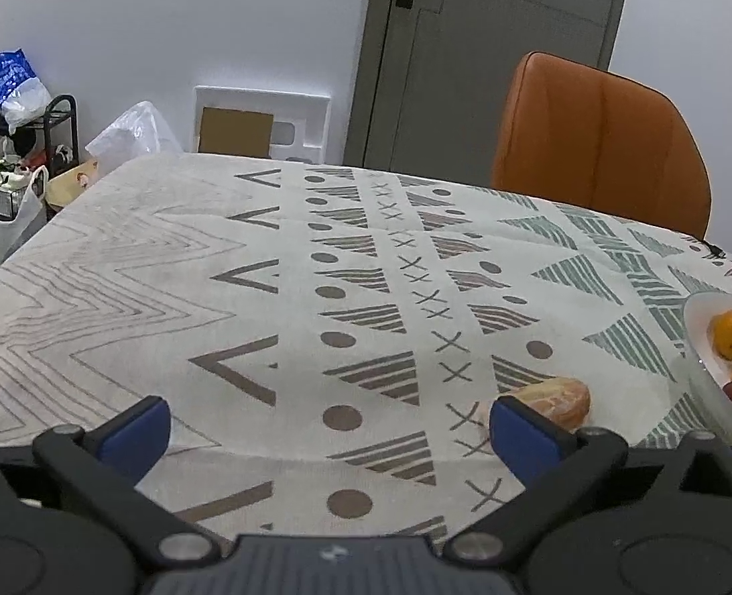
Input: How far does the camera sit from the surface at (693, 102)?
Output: The camera is 109.2 cm from the surface at (693, 102).
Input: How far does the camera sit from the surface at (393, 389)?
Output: The camera is 24.3 cm from the surface at (393, 389).
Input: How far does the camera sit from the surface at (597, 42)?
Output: The camera is 145.6 cm from the surface at (597, 42).
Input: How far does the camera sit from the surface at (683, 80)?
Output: The camera is 112.4 cm from the surface at (683, 80).
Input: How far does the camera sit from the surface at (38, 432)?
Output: The camera is 17.6 cm from the surface at (38, 432).
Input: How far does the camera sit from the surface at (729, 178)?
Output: The camera is 98.2 cm from the surface at (729, 178).
